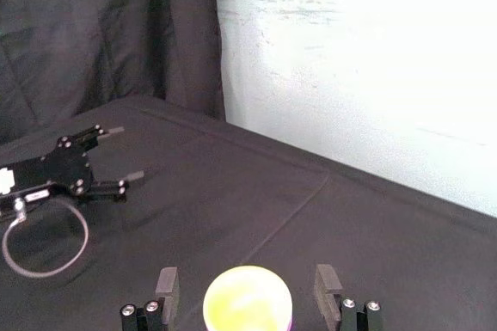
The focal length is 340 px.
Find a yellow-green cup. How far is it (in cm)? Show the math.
Position in the image: (248, 304)
Edges: (203, 308), (291, 304)
Apparent size = √((291 - 203)² + (308 - 304)²) = 88 px
Actual size ≈ 6.3 cm
Distance = focal length · actual size / apparent size = 340 · 6.3 / 88 = 24.3 cm
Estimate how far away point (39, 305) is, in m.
0.371
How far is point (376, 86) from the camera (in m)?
0.708
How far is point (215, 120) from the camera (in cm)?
69.7
